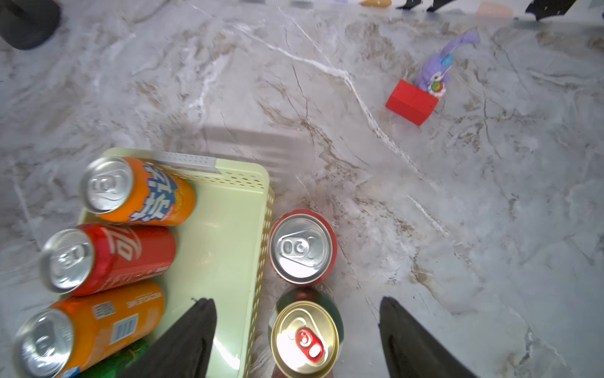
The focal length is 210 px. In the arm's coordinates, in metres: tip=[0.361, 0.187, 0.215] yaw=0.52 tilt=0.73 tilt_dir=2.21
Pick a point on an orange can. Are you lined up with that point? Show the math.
Orange can: pixel (129, 191)
Going straight down, the gripper lands at: (309, 281)
Error right in the picture ≈ -0.174 m
Error up in the picture ≈ 0.073 m
Picture right, in the arm's axes = (cos(yaw), sin(yaw)) = (cos(0.52), sin(0.52)) = (0.868, 0.497)
Picture up, in the arm's axes = (-sin(yaw), cos(yaw)) = (-0.497, 0.868)
Move = error right × picture right + error up × picture up = -0.174 × (0.868, 0.497) + 0.073 × (-0.497, 0.868) = (-0.187, -0.023) m
Target = tip + move = (0.361, 0.187) + (-0.187, -0.023) = (0.174, 0.164) m
Length of the move = √((-0.187)² + (-0.023)²) = 0.188 m
Lined up (within 0.02 m)? 0.188 ≥ 0.02, so no
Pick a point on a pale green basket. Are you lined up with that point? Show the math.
Pale green basket: pixel (217, 266)
Going straight down, the gripper lands at: (309, 281)
Error right in the picture ≈ -0.133 m
Error up in the picture ≈ 0.000 m
Picture right, in the arm's axes = (cos(yaw), sin(yaw)) = (cos(0.52), sin(0.52)) = (0.868, 0.497)
Picture up, in the arm's axes = (-sin(yaw), cos(yaw)) = (-0.497, 0.868)
Move = error right × picture right + error up × picture up = -0.133 × (0.868, 0.497) + 0.000 × (-0.497, 0.868) = (-0.115, -0.066) m
Target = tip + move = (0.361, 0.187) + (-0.115, -0.066) = (0.246, 0.121) m
Length of the move = √((-0.115)² + (-0.066)²) = 0.133 m
Lined up (within 0.02 m)? 0.133 ≥ 0.02, so no
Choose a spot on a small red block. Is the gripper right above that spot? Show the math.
Small red block: pixel (412, 103)
Going straight down, the gripper lands at: (309, 281)
Error right in the picture ≈ 0.138 m
Error up in the picture ≈ 0.205 m
Picture right, in the arm's axes = (cos(yaw), sin(yaw)) = (cos(0.52), sin(0.52)) = (0.868, 0.497)
Picture up, in the arm's axes = (-sin(yaw), cos(yaw)) = (-0.497, 0.868)
Move = error right × picture right + error up × picture up = 0.138 × (0.868, 0.497) + 0.205 × (-0.497, 0.868) = (0.018, 0.247) m
Target = tip + move = (0.361, 0.187) + (0.018, 0.247) = (0.379, 0.434) m
Length of the move = √(0.018² + 0.247²) = 0.248 m
Lined up (within 0.02 m)? 0.248 ≥ 0.02, so no
